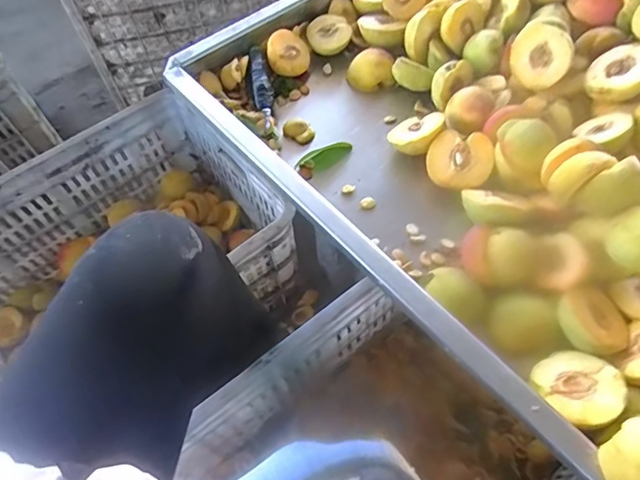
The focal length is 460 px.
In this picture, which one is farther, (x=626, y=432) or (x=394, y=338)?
(x=394, y=338)

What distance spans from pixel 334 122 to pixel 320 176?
8.6 centimetres

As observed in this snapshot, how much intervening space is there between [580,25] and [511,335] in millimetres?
385

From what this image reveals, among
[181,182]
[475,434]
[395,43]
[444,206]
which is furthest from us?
[181,182]

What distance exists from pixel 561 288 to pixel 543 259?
2.8 centimetres

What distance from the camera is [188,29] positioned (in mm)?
768

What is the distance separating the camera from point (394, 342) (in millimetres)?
788

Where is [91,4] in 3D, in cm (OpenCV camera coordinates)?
(-34.2, -35.2, 70.2)

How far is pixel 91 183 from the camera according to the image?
0.817m

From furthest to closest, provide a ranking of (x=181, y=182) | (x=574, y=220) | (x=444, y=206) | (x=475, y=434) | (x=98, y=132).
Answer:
(x=181, y=182)
(x=98, y=132)
(x=475, y=434)
(x=444, y=206)
(x=574, y=220)

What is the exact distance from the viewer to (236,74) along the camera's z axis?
57.1cm

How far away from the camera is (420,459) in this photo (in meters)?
0.627

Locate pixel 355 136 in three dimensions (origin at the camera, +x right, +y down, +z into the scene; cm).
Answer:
(4.3, -12.5, 55.9)

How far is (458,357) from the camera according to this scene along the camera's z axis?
361 mm

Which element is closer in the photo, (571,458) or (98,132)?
(571,458)

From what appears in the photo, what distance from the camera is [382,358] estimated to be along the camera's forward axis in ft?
2.508

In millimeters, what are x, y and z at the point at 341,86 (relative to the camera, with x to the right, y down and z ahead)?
(28, -201, 610)

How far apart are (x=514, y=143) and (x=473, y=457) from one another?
0.445m

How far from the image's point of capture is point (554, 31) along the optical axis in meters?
0.478

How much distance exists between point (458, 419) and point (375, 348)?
0.547ft

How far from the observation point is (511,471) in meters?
0.686

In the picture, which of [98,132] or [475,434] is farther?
[98,132]

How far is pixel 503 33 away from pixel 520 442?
1.939 ft
